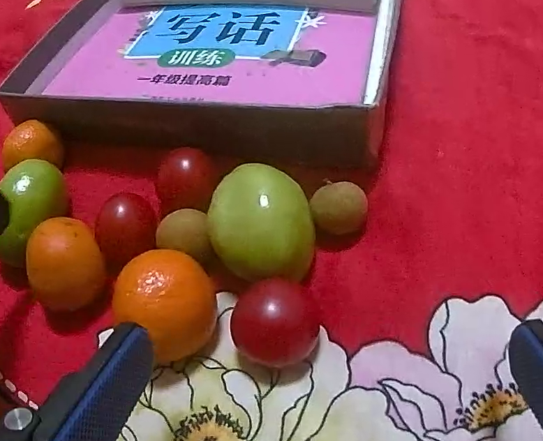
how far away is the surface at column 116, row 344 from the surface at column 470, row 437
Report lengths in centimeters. 11.1
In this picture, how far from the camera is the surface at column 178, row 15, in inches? 11.3
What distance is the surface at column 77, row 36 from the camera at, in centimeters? 27.7
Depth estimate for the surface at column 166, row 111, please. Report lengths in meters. 0.186
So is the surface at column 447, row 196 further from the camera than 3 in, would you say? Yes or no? yes
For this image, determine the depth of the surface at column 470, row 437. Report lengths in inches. 4.6
